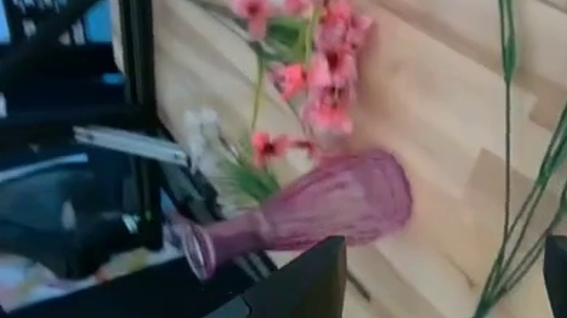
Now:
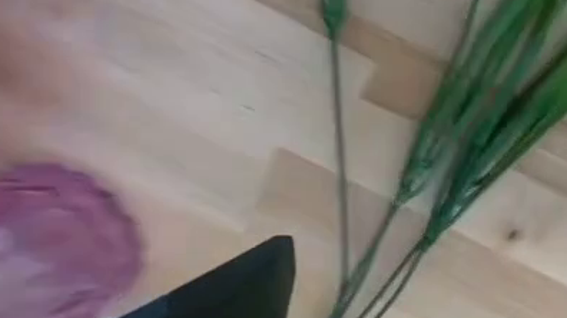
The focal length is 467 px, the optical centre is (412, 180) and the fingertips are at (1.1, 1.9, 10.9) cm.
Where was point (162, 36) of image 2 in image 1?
[433, 82]
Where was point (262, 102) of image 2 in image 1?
[476, 119]
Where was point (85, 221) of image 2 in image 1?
[387, 178]
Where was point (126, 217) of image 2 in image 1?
[406, 181]
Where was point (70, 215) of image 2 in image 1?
[382, 174]
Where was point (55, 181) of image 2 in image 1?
[380, 156]
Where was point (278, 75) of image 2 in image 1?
[483, 103]
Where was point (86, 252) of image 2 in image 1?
[383, 193]
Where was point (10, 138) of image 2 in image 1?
[367, 135]
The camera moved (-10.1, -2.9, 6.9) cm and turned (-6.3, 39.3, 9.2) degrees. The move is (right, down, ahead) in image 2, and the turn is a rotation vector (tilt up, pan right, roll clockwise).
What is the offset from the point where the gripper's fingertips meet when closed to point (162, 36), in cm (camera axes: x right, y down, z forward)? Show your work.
Match in image 1: (433, 82)
Lens distortion: small
With the camera's turn undone = (433, 82) rotated by (6.3, -39.3, -9.2) degrees = (29, 20)
Shift in x = 29 - 162 = -133 px
Pixels from centre = 29 - 412 = -383 px
Depth = (focal length * move right - pixels from centre * move ahead) / shift = (467 * (-10.1) - (-383) * 6.9) / (-133) = (-4716.7 - (-2642.7)) / (-133) = -2074 / (-133) = 15.6 cm
Right of the camera = (x - centre x) * depth / focal length = (162 - 412) * 15.6 / 467 = -8.4 cm
Down from the camera = (y - centre y) * depth / focal length = (36 - 180) * 15.6 / 467 = -4.8 cm
Offset = (right, down, depth) - fingertips = (-8.4, -4.8, 15.6) - (1.1, 1.9, 10.9) = (-9.5, -6.7, 4.7) cm
Between the fingers? no
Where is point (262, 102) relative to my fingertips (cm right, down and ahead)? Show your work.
Match in image 1: (476, 119)
Lens distortion: small
With the camera's turn undone = (476, 119) rotated by (6.3, -39.3, -9.2) degrees = (105, 67)
Shift in x = 105 - 262 = -157 px
Pixels from centre = 105 - 412 = -307 px
Depth = (focal length * move right - pixels from centre * move ahead) / shift = (467 * (-10.1) - (-307) * 6.9) / (-157) = (-4716.7 - (-2118.3)) / (-157) = -2598.4 / (-157) = 16.6 cm
Right of the camera = (x - centre x) * depth / focal length = (262 - 412) * 16.6 / 467 = -5.3 cm
Down from the camera = (y - centre y) * depth / focal length = (102 - 180) * 16.6 / 467 = -2.8 cm
Offset = (right, down, depth) - fingertips = (-5.3, -2.8, 16.6) - (1.1, 1.9, 10.9) = (-6.4, -4.7, 5.7) cm
Between the fingers? no
